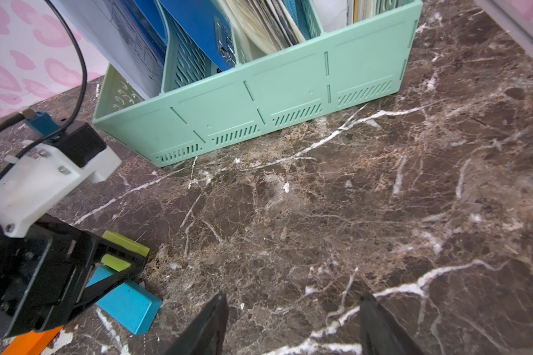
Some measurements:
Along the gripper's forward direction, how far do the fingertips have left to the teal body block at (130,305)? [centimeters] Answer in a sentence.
Only counting the approach direction, the teal body block at (130,305) is forward of the fingertip plane by 7.5cm.
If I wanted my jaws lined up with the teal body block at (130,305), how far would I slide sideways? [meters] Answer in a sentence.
Laterally, the teal body block at (130,305) lies away from the gripper tips by 0.164m left.
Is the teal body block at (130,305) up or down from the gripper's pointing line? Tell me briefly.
Move down.
